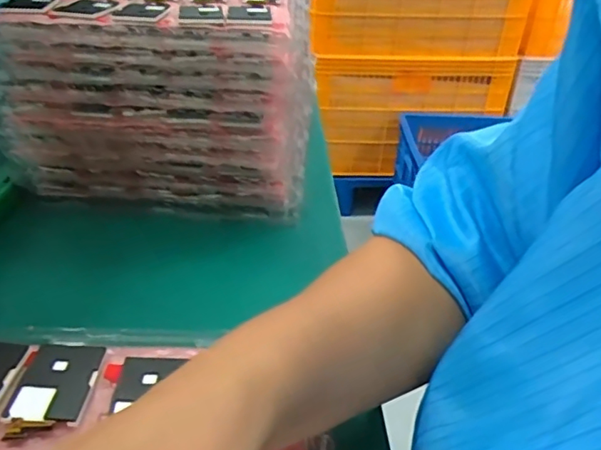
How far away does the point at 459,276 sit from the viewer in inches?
10.59

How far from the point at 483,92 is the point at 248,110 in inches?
52.99

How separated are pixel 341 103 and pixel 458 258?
1.38 metres

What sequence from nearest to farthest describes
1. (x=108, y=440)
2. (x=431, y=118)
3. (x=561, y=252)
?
(x=108, y=440) < (x=561, y=252) < (x=431, y=118)

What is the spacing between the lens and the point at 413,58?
5.108 ft

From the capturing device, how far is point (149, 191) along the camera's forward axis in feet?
1.54

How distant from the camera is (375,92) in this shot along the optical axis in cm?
160.2

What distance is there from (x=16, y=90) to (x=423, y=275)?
0.34 meters

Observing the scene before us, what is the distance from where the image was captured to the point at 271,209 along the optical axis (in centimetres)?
47.0

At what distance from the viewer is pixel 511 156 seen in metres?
0.25

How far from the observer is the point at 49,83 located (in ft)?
1.35

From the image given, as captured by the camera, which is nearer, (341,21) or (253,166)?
(253,166)

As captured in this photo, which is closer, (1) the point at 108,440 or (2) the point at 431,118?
(1) the point at 108,440

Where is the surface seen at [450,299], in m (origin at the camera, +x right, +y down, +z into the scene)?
(0.072, 0.036, 0.271)

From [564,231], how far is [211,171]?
0.31m

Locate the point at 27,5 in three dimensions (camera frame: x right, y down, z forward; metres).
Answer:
(-0.214, -0.172, 0.415)

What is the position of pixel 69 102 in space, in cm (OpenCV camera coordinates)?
(-18.3, -9.7, 42.2)

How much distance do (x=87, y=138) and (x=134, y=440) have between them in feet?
1.11

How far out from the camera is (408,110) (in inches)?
64.51

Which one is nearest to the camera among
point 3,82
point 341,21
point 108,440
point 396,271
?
point 108,440

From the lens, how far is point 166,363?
0.27 meters

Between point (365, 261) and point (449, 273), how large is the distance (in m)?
0.04

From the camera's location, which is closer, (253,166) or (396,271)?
(396,271)
